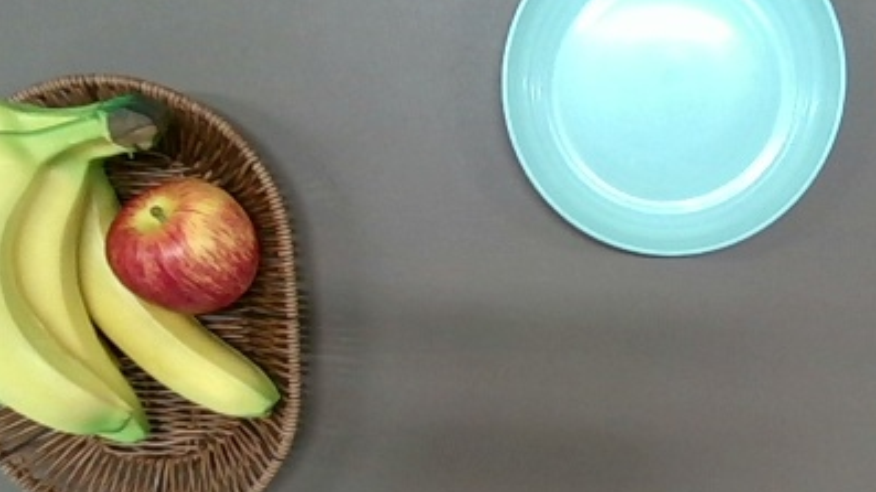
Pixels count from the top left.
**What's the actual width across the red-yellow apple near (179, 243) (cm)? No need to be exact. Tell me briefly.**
Best guess: 8 cm.

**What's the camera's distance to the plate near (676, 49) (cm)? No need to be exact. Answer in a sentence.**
The depth is 50 cm.

